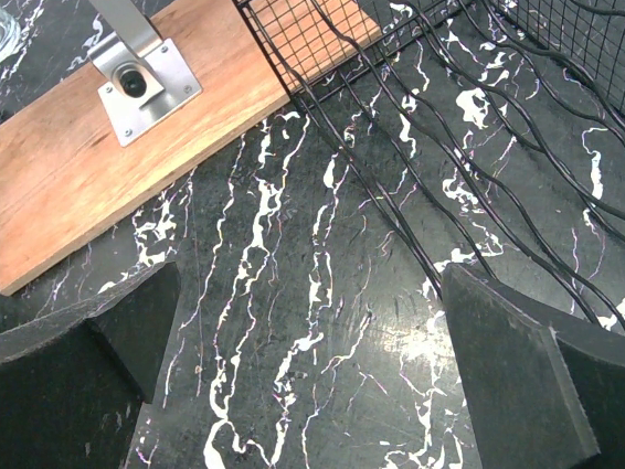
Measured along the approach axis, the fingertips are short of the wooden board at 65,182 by 25.5 cm.
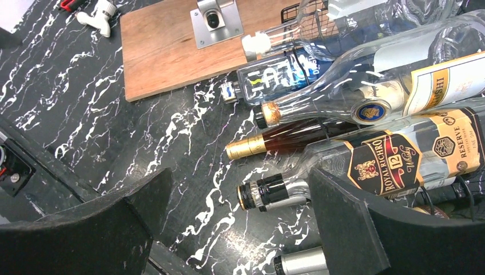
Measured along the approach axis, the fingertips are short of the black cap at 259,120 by 11.5 cm.
